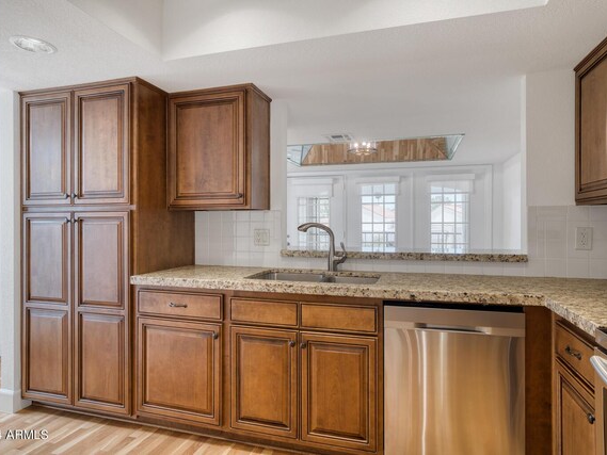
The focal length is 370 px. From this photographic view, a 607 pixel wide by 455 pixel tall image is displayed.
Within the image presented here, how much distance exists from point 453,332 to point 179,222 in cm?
194

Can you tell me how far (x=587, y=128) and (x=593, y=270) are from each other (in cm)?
80

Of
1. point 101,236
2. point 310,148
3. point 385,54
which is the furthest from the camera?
point 310,148

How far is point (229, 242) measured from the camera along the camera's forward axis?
109 inches

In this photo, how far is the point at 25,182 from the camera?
2475 mm

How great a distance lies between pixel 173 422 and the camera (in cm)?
220

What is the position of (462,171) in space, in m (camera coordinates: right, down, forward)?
(2.33, -0.83, 5.35)

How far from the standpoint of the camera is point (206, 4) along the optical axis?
1928 millimetres

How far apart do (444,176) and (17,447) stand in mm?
5299

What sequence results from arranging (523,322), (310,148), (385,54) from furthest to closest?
(310,148)
(385,54)
(523,322)

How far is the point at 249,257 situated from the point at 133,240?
0.79 metres

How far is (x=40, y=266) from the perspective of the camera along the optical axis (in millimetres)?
2438

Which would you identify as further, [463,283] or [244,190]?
[244,190]

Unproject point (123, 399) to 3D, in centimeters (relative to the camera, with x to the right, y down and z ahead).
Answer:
(-108, 103, 224)

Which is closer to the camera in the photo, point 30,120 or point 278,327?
point 278,327

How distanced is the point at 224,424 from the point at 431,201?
4.37 m

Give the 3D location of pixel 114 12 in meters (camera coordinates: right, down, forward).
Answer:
(-0.86, -0.99, 1.71)

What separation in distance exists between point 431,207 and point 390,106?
298 cm

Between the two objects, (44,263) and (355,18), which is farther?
(44,263)

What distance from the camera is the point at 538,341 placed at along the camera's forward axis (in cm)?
162

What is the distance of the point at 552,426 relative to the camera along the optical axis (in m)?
1.58

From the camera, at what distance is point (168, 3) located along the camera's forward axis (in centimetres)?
201

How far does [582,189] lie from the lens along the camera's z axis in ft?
6.52
